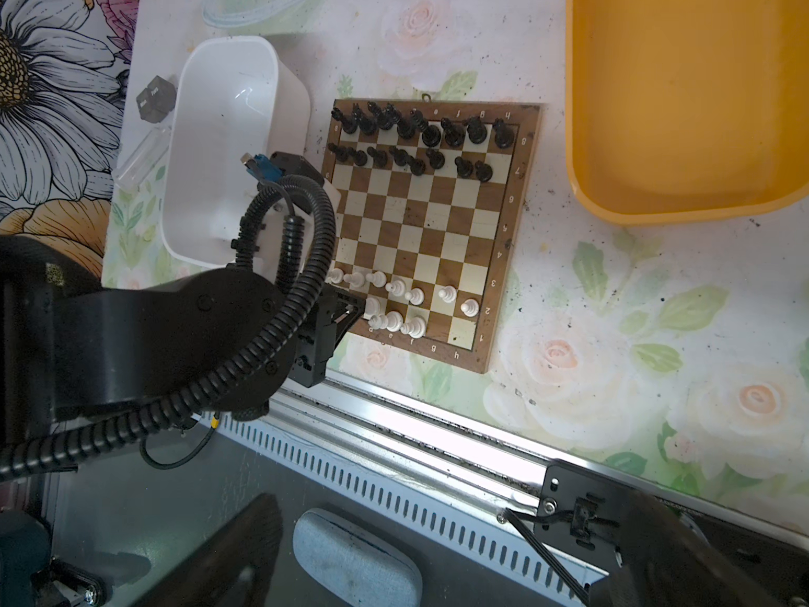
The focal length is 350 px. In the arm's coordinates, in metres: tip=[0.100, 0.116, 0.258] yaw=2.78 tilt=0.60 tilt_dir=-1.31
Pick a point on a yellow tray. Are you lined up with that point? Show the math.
Yellow tray: at (710, 69)
Going straight down, the gripper lands at: (546, 370)
Error right in the picture ≈ 0.131 m
Error up in the picture ≈ 0.237 m
Picture right, in the arm's axes = (cos(yaw), sin(yaw)) = (cos(2.78), sin(2.78)) = (-0.935, 0.354)
Picture up, in the arm's axes = (-sin(yaw), cos(yaw)) = (-0.354, -0.935)
Move = error right × picture right + error up × picture up = 0.131 × (-0.935, 0.354) + 0.237 × (-0.354, -0.935) = (-0.206, -0.175) m
Target = tip + move = (0.100, 0.116) + (-0.206, -0.175) = (-0.106, -0.059) m
Distance to move = √((-0.206)² + (-0.175)²) = 0.270 m
Lined up (within 0.02 m)? 0.270 ≥ 0.02, so no
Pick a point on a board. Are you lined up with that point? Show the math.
Board: at (428, 229)
Going straight down, the gripper lands at: (546, 370)
Error right in the picture ≈ -0.116 m
Error up in the picture ≈ 0.131 m
Picture right, in the arm's axes = (cos(yaw), sin(yaw)) = (cos(2.78), sin(2.78)) = (-0.935, 0.354)
Picture up, in the arm's axes = (-sin(yaw), cos(yaw)) = (-0.354, -0.935)
Move = error right × picture right + error up × picture up = -0.116 × (-0.935, 0.354) + 0.131 × (-0.354, -0.935) = (0.062, -0.164) m
Target = tip + move = (0.100, 0.116) + (0.062, -0.164) = (0.162, -0.048) m
Distance to move = √(0.062² + (-0.164)²) = 0.175 m
Lined up (within 0.02 m)? 0.175 ≥ 0.02, so no
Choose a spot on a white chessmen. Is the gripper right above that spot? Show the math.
White chessmen: at (414, 327)
Going straight down, the gripper lands at: (546, 370)
Error right in the picture ≈ -0.127 m
Error up in the picture ≈ 0.038 m
Picture right, in the arm's axes = (cos(yaw), sin(yaw)) = (cos(2.78), sin(2.78)) = (-0.935, 0.354)
Picture up, in the arm's axes = (-sin(yaw), cos(yaw)) = (-0.354, -0.935)
Move = error right × picture right + error up × picture up = -0.127 × (-0.935, 0.354) + 0.038 × (-0.354, -0.935) = (0.105, -0.080) m
Target = tip + move = (0.100, 0.116) + (0.105, -0.080) = (0.205, 0.036) m
Distance to move = √(0.105² + (-0.080)²) = 0.132 m
Lined up (within 0.02 m)? 0.132 ≥ 0.02, so no
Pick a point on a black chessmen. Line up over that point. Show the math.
Black chessmen: at (477, 128)
Going straight down, the gripper lands at: (546, 370)
Error right in the picture ≈ -0.059 m
Error up in the picture ≈ 0.212 m
Picture right, in the arm's axes = (cos(yaw), sin(yaw)) = (cos(2.78), sin(2.78)) = (-0.935, 0.354)
Picture up, in the arm's axes = (-sin(yaw), cos(yaw)) = (-0.354, -0.935)
Move = error right × picture right + error up × picture up = -0.059 × (-0.935, 0.354) + 0.212 × (-0.354, -0.935) = (-0.020, -0.219) m
Target = tip + move = (0.100, 0.116) + (-0.020, -0.219) = (0.080, -0.103) m
Distance to move = √((-0.020)² + (-0.219)²) = 0.220 m
Lined up before moving (within 0.02 m)? 0.220 ≥ 0.02, so no
